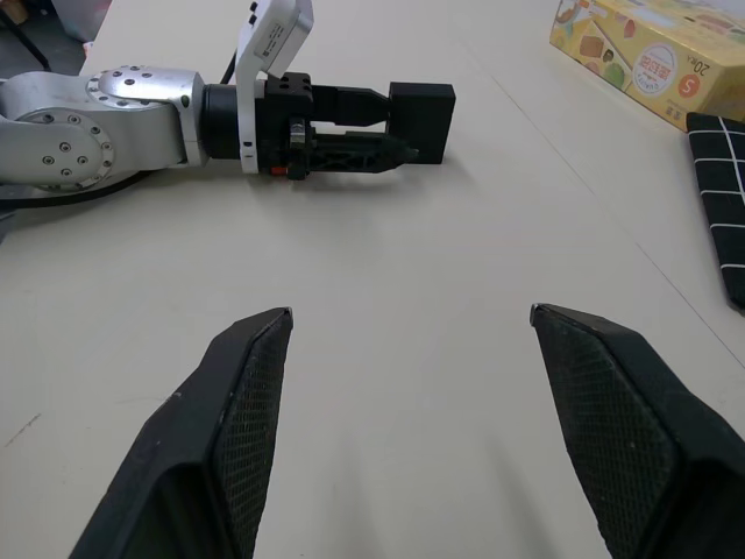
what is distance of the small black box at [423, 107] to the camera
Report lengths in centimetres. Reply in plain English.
From where the picture was taken, the small black box at [423, 107] is about 30.4 cm away.
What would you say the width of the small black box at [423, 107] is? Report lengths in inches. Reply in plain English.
The width of the small black box at [423, 107] is 1.7 in.
